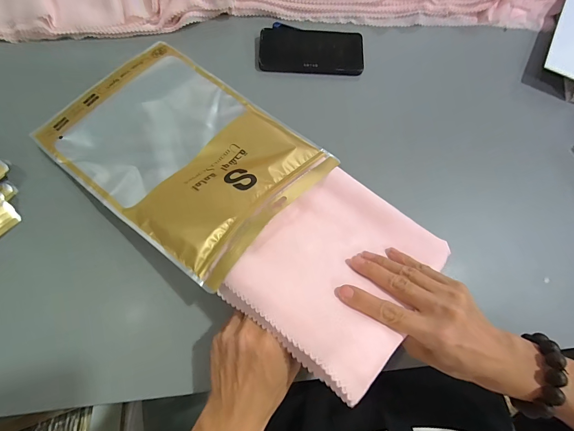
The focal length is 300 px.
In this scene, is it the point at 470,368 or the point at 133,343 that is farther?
the point at 133,343

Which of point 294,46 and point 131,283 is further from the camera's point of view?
point 294,46

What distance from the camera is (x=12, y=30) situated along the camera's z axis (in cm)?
46.6

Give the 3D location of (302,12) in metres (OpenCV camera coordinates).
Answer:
(0.026, -0.347, 0.516)

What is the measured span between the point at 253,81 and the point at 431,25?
0.336 m

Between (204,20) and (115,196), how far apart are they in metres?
0.347

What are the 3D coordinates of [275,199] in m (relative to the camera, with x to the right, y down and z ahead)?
(-0.013, -0.019, 0.349)

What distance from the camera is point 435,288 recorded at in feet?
0.945

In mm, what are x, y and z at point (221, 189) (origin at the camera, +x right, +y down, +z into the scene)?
(-78, -30, 360)

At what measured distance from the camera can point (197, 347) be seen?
1.114ft

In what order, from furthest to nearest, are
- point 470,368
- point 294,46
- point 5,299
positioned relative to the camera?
point 294,46, point 5,299, point 470,368

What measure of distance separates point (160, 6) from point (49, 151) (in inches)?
10.99

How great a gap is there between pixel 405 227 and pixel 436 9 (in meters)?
0.416

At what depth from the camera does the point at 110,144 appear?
419 millimetres

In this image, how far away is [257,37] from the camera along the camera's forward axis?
0.498 metres

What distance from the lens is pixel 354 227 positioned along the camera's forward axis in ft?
1.203

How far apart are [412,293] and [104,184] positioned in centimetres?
38.2

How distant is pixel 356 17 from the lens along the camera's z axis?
20.44 inches

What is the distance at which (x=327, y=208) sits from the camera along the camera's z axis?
1.237 ft

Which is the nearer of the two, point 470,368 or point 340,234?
point 470,368

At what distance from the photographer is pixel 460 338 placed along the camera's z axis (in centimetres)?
26.1

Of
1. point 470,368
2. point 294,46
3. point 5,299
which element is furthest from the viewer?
point 294,46

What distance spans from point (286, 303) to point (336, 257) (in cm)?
8.3
